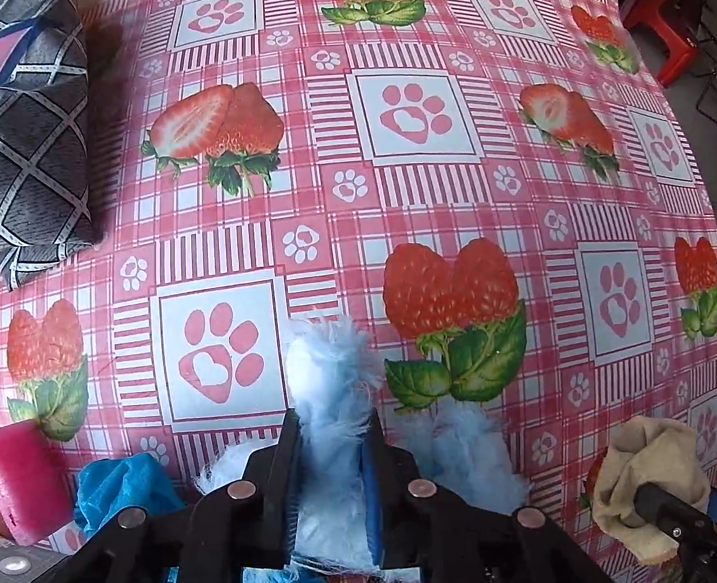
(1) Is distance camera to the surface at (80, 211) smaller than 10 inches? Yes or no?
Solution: yes
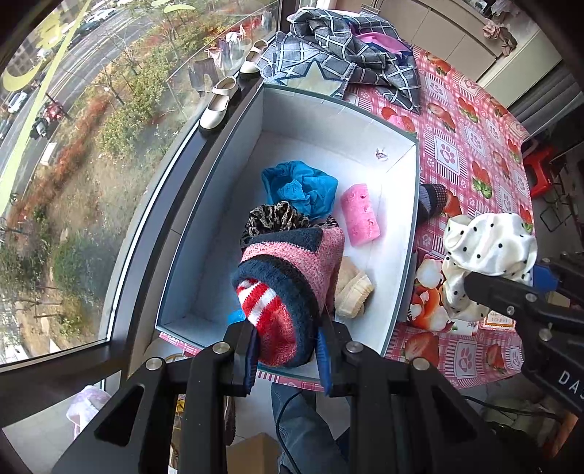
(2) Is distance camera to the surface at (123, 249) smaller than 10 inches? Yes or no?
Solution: no
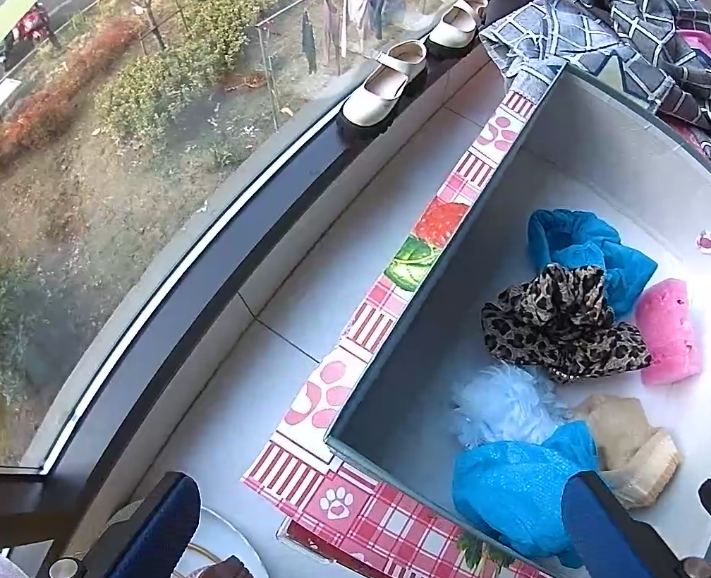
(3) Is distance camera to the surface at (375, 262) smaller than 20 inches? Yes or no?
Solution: no
